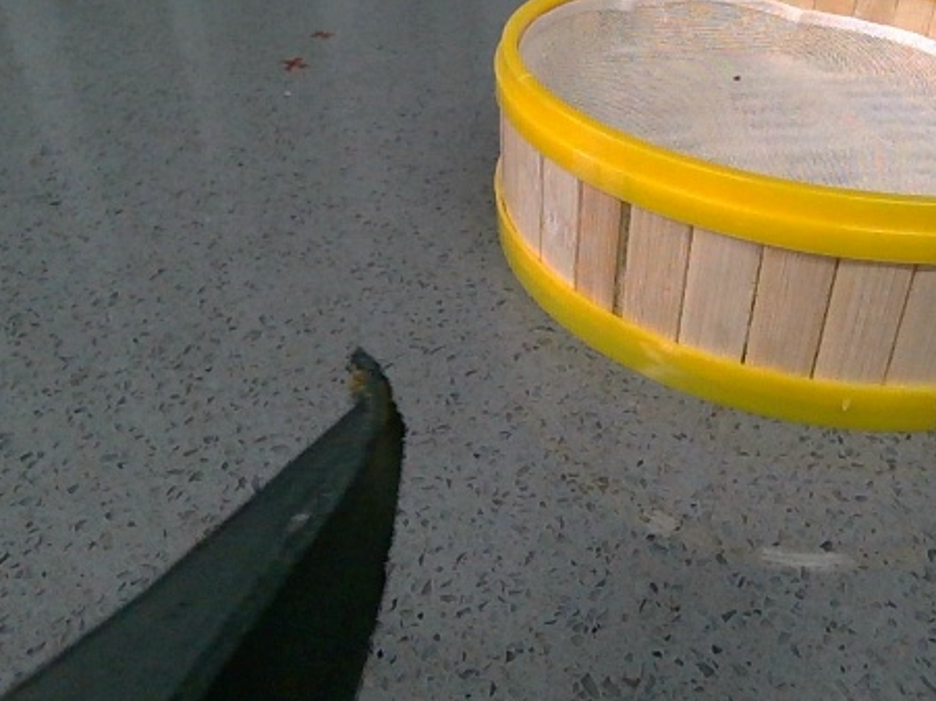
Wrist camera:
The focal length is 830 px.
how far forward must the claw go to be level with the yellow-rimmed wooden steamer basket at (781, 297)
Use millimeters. Approx. 84 mm.
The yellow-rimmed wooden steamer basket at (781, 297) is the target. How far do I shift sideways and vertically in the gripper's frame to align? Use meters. 0.04 m right, 0.04 m down.
